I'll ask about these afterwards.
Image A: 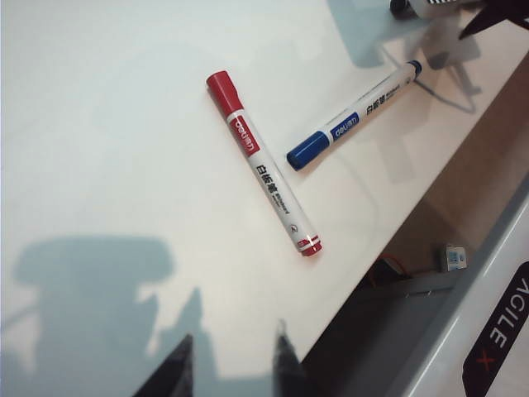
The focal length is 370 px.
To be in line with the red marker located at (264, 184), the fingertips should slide 0.003 m to the right.
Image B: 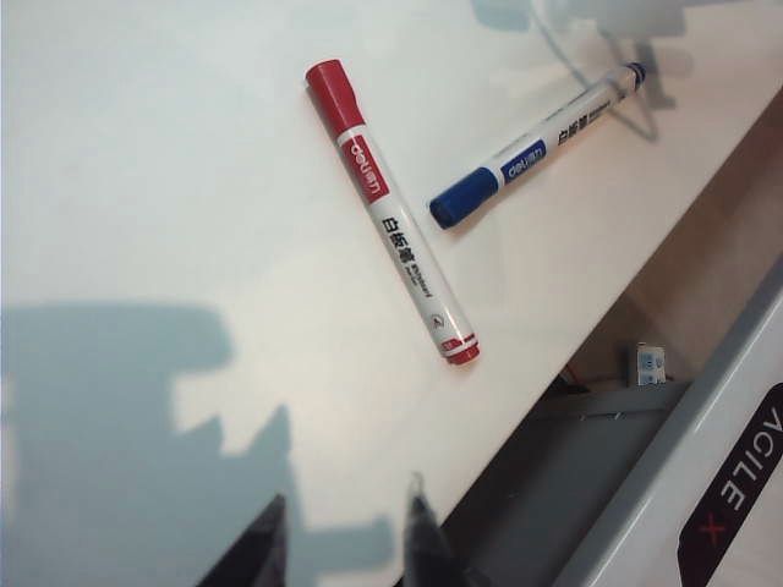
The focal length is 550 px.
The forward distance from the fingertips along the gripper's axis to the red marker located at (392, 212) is 0.163 m.
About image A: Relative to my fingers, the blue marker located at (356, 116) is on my right.
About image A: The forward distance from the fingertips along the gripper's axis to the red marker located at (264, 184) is 0.169 m.
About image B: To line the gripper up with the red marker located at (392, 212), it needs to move 0.003 m to the right.
